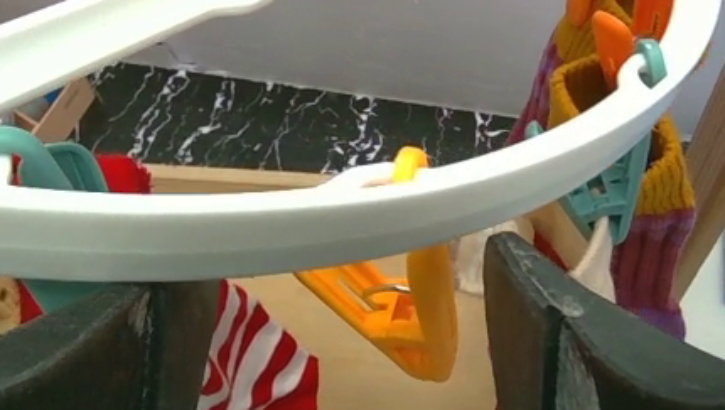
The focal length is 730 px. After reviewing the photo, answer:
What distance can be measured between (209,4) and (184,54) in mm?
690

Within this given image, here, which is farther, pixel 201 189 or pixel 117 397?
pixel 201 189

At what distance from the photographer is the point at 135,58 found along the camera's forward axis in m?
0.822

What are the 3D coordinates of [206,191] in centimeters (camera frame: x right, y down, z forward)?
(-13.9, -1.3, 66.1)

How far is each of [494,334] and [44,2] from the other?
806 mm

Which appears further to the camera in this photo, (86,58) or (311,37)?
(311,37)

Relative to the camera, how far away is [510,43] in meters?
0.670

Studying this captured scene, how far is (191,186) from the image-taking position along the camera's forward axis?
2.166 ft

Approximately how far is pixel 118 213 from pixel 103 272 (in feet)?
0.035

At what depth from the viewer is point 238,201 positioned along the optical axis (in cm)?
11.4

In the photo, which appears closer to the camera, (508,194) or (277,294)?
(508,194)

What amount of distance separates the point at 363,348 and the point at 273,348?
29.1 cm

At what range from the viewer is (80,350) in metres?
0.085

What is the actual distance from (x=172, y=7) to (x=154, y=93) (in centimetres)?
68.8

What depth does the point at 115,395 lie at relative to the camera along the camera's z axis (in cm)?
9.1

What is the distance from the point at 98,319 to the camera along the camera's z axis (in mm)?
95

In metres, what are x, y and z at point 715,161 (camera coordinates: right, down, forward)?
(0.165, -0.021, 0.335)

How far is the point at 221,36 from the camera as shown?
2.517 ft

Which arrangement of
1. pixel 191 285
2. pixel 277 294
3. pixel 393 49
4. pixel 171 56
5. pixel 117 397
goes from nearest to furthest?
1. pixel 117 397
2. pixel 191 285
3. pixel 277 294
4. pixel 393 49
5. pixel 171 56

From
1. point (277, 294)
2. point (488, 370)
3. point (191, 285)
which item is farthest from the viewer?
point (277, 294)

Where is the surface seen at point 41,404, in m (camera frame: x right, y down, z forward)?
(-0.031, 0.019, 0.072)

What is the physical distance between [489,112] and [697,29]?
57.7 centimetres

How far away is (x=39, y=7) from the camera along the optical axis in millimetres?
809
